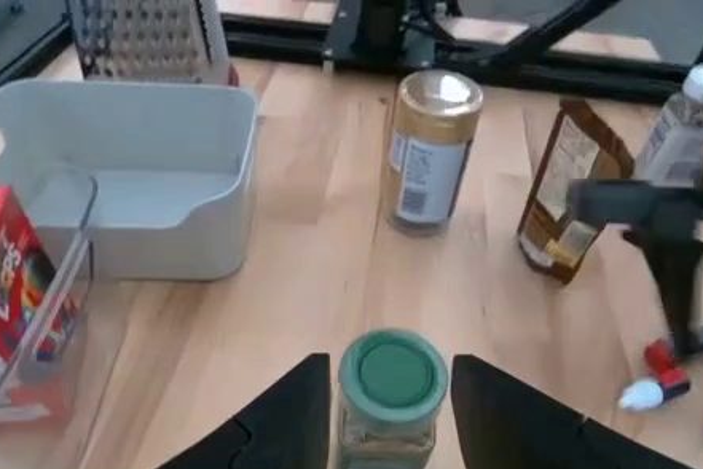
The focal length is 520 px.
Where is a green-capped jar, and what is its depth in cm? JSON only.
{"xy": [389, 413], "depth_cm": 19.9}
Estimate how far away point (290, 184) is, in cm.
45.4
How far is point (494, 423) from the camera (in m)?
0.082
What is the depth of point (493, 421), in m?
0.082
